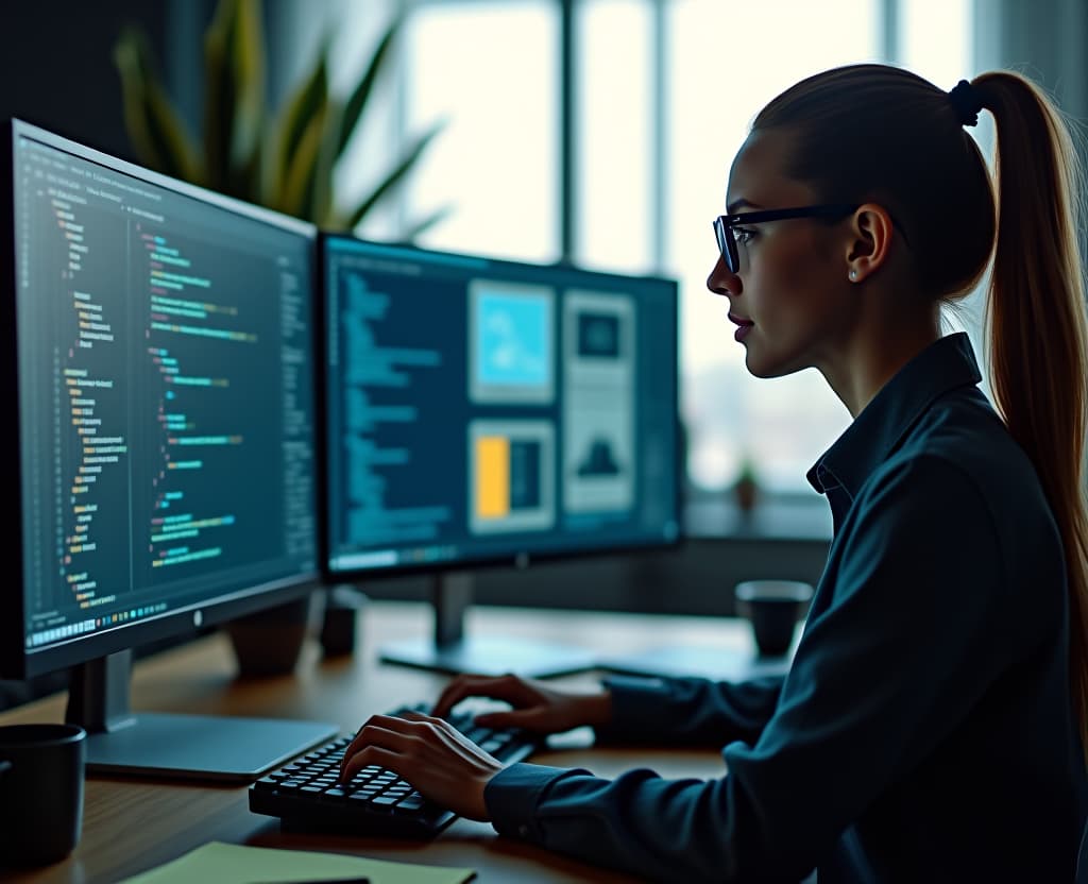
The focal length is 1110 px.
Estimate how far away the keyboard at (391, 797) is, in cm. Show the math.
Edges: (248, 804), (541, 743)
Actual size ~ 22.3 cm
Size in the image = sqrt((541 - 248)**2 + (804 - 743)**2) = 299 px
Distance from the camera = focal length * actual size / size in the image = 1110 * 22.3 / 299 = 82.8 cm
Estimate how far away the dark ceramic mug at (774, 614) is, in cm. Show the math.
Edges: (774, 580), (774, 658)
Actual size ~ 10.8 cm
Size in the image = 658 - 580 = 78 px
Distance from the camera = focal length * actual size / size in the image = 1110 * 10.8 / 78 = 153.7 cm
